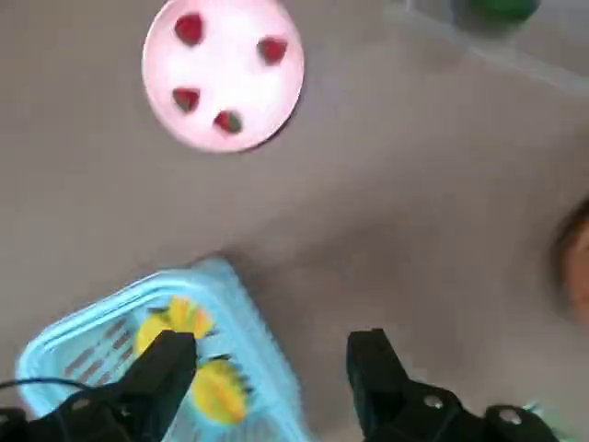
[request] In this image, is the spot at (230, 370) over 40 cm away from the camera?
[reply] yes
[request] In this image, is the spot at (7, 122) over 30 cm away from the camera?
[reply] yes
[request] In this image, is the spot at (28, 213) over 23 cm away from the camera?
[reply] yes
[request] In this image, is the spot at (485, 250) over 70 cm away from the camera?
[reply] no
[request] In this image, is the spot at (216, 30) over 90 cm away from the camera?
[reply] no
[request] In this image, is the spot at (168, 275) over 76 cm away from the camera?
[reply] no
